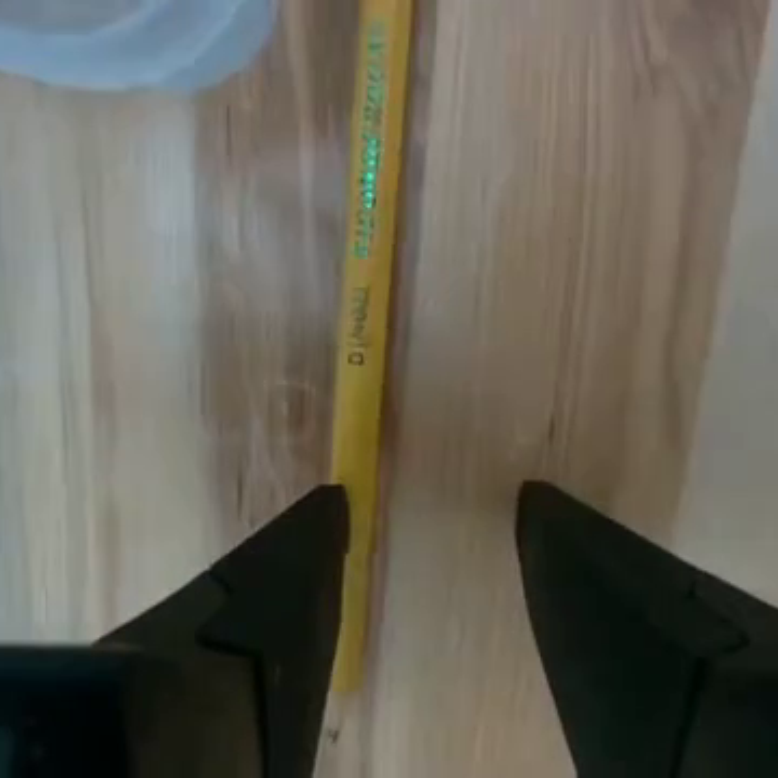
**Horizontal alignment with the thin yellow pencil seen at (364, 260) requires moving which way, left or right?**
left

